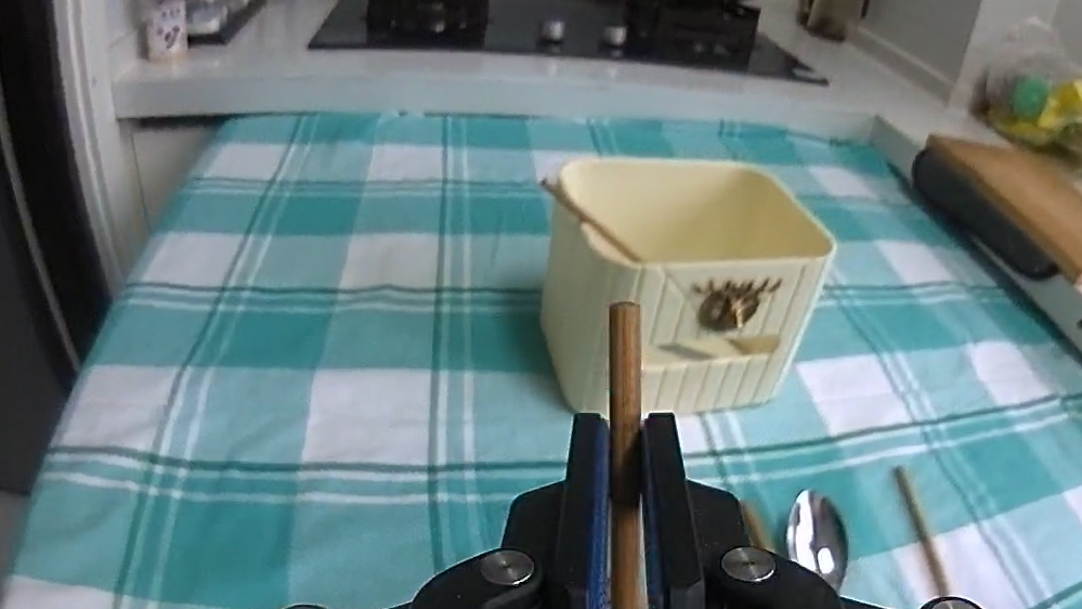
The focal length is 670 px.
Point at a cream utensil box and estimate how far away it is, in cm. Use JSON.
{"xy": [733, 346], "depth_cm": 41.8}
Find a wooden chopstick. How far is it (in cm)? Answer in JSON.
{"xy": [908, 492], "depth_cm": 40.7}
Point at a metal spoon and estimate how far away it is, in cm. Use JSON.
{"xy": [812, 531], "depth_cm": 35.2}
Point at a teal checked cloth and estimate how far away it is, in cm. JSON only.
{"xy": [318, 399], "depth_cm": 39.6}
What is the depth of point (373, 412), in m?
0.40
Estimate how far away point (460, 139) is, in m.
0.73
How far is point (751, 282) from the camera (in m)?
0.39
